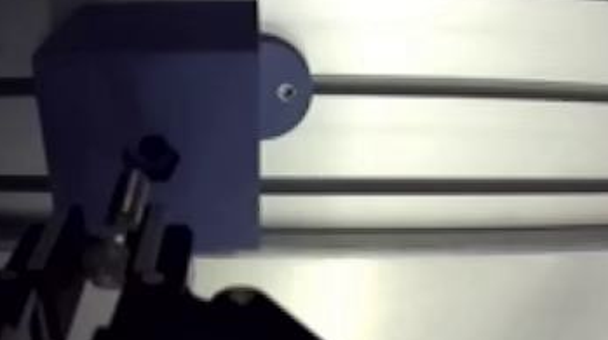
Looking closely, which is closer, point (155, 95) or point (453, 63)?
point (155, 95)

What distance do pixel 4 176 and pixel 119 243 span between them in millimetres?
170

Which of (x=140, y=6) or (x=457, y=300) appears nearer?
(x=140, y=6)

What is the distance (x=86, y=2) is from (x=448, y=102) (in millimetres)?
163

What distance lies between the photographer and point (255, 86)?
0.213 meters

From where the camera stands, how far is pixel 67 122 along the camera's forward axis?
0.213 m

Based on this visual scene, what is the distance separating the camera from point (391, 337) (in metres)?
0.344

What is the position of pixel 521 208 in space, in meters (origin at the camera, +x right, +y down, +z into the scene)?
(0.110, 0.019, 0.325)

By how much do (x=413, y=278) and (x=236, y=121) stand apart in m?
0.150

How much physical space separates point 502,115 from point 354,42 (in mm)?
79

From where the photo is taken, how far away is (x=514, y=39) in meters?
0.282

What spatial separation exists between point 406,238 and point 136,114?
0.161 meters

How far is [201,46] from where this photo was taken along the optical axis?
0.697 ft

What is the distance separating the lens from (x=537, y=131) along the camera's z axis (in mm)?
304

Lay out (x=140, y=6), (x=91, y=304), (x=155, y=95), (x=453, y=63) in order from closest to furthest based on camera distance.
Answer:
(x=155, y=95), (x=140, y=6), (x=453, y=63), (x=91, y=304)

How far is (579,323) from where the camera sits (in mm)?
349

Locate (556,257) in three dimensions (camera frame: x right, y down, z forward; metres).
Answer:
(0.131, 0.045, 0.326)

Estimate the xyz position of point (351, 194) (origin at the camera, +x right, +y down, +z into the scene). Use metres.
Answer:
(0.022, 0.011, 0.315)

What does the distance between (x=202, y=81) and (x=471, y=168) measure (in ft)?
0.499

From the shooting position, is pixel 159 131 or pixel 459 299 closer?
pixel 159 131

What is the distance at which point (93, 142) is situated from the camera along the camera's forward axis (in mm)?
217

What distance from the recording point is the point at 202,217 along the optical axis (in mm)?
232

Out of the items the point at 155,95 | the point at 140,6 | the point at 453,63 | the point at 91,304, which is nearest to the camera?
the point at 155,95
